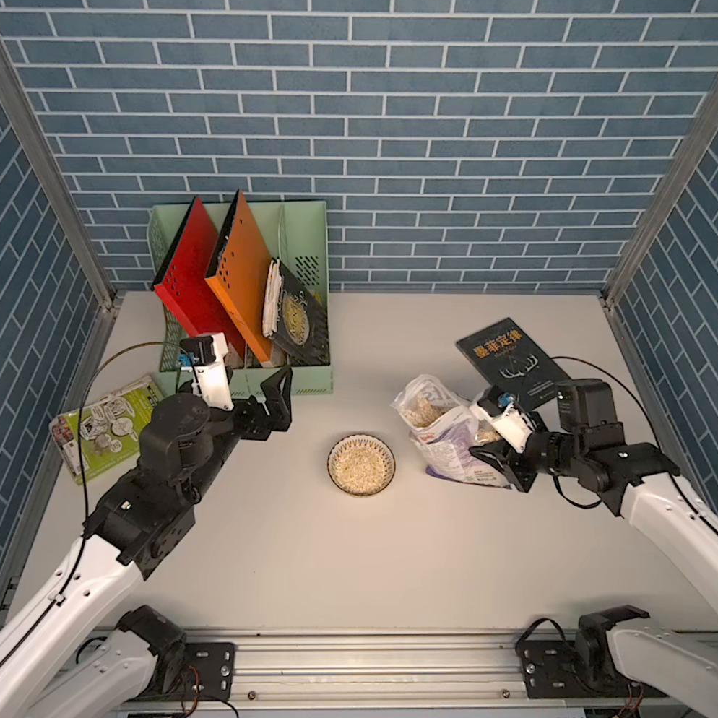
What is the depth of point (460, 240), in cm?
115.4
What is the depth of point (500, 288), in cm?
127.4
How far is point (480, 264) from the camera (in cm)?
121.0
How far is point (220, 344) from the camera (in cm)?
62.2
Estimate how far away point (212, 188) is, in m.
1.05
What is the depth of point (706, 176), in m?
0.97
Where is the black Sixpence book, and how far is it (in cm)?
(303, 334), 101.3 cm
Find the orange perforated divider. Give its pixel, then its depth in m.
(241, 253), 0.902 m
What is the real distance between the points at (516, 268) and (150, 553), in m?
1.00
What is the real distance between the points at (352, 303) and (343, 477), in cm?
45.5
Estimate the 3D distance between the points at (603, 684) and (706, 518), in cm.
33.0
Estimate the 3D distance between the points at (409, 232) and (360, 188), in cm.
15.5
